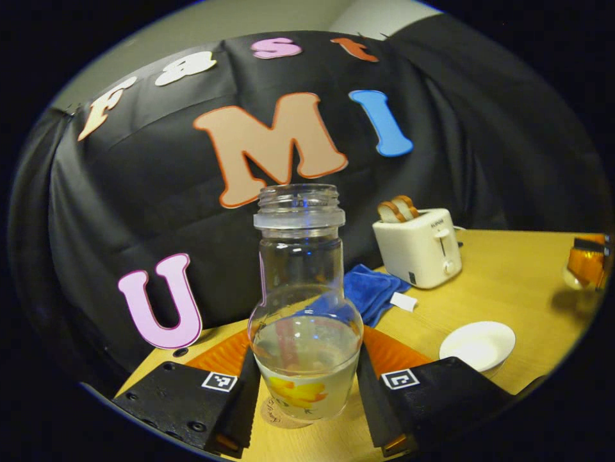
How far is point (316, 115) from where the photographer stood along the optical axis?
0.548 metres

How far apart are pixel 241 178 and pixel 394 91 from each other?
2.464 ft

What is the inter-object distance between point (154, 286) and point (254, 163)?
534mm

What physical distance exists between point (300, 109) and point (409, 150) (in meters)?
0.422

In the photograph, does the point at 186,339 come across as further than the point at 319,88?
No

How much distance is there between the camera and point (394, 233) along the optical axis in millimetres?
442

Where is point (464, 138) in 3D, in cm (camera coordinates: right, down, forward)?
(71.3, -48.6, 64.0)

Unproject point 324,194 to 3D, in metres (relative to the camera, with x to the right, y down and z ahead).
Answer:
(0.007, -0.018, 0.085)

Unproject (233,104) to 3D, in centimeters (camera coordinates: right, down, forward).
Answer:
(-22.7, -44.2, 48.8)

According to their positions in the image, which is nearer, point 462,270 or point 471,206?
point 462,270

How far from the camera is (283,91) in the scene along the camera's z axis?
1.704 feet

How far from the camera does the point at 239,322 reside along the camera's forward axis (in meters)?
0.549

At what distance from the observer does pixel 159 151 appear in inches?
18.14

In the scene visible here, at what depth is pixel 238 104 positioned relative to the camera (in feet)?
1.613

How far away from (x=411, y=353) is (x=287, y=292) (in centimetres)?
7.8

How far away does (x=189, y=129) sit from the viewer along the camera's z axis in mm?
470

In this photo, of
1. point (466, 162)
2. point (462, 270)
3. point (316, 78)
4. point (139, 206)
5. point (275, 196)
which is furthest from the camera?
point (466, 162)

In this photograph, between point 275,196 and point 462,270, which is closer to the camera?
point 275,196

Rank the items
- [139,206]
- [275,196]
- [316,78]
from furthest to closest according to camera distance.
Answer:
[316,78], [139,206], [275,196]

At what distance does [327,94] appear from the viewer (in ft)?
1.825

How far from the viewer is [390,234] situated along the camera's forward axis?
464 mm

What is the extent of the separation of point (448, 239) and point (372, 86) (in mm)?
713

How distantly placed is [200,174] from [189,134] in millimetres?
155
